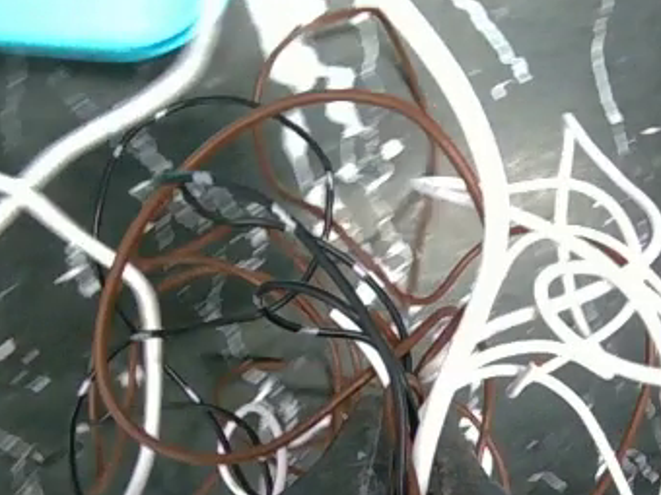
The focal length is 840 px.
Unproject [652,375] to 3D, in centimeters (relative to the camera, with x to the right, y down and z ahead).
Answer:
(10.7, 4.2, 26.8)

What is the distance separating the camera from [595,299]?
0.848ft

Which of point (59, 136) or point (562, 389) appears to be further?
point (562, 389)

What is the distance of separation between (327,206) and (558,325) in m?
0.083

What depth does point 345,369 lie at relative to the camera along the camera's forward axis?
0.829 feet

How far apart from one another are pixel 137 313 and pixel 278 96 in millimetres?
72

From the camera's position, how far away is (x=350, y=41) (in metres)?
0.231

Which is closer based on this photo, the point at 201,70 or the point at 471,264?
the point at 201,70

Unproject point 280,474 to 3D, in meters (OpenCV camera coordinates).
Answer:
(-0.015, 0.071, 0.259)

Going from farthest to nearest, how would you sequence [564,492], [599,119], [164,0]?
[564,492]
[599,119]
[164,0]

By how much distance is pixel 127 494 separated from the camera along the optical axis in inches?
10.00

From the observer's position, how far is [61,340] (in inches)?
9.47

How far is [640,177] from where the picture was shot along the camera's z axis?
25.1cm

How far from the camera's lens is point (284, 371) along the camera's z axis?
9.89 inches

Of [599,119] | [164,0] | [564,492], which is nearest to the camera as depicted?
[164,0]

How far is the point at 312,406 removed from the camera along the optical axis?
0.255 m

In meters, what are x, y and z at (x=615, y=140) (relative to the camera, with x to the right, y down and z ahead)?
(0.085, -0.032, 0.247)

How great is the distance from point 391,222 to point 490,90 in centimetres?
4.7

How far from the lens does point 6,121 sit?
0.741 ft

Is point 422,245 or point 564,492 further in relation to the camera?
point 564,492

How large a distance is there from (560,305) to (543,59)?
0.246ft

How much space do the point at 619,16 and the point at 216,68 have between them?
0.374 ft

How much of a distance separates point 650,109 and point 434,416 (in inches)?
6.27
